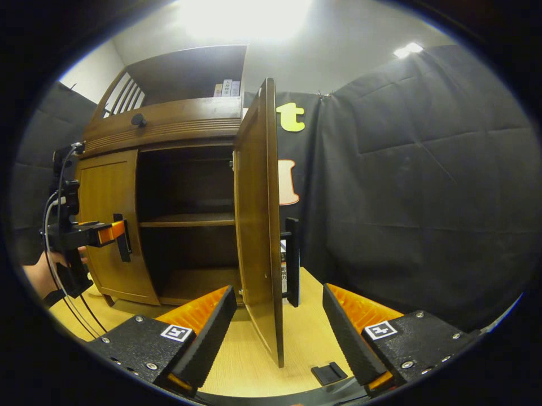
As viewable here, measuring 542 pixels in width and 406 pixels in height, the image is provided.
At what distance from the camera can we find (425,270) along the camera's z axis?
42.2cm

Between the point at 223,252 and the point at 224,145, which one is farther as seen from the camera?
the point at 223,252

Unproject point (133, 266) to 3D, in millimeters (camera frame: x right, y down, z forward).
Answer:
(-399, 203, 379)

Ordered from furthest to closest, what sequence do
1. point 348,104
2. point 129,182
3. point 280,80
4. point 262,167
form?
point 280,80 > point 348,104 > point 129,182 > point 262,167

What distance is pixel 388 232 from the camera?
59.7 centimetres

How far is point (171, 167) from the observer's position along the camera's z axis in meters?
0.706

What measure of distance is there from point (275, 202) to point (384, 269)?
691 millimetres

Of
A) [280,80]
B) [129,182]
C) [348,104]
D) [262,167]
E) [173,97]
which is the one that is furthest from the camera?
[280,80]

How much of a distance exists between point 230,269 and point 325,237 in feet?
1.837

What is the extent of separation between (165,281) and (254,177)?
694 mm

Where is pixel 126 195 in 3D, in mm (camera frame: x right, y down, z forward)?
(-384, -26, 366)

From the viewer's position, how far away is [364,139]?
730 mm

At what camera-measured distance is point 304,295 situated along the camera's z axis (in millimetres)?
641

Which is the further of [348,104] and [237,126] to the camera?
[348,104]

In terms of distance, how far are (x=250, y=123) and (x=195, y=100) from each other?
314 millimetres

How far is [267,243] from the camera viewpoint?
0.575 feet

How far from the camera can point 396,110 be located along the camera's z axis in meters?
0.536

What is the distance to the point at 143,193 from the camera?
44.8 cm

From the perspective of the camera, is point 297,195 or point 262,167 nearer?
point 262,167

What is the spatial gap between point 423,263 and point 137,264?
926 mm

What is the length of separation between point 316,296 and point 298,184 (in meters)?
0.784

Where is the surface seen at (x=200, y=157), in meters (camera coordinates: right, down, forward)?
(-0.253, -0.185, 0.598)

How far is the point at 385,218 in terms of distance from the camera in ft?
2.024
